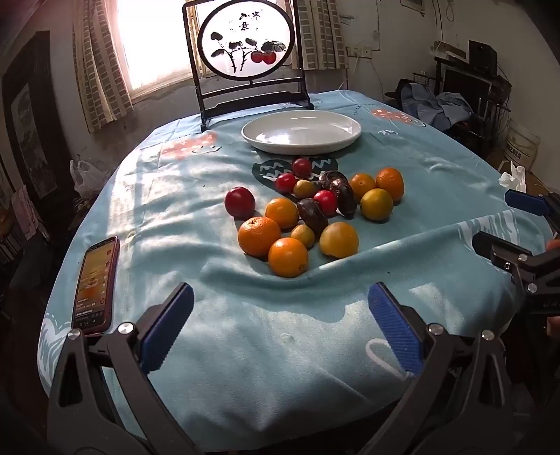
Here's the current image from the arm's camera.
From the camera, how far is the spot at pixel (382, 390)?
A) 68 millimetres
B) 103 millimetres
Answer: B
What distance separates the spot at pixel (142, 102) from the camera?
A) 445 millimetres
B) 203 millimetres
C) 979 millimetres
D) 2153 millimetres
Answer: C
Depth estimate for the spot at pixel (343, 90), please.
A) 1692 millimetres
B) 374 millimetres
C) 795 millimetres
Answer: C
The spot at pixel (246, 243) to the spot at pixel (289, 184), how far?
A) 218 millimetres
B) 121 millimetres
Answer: B
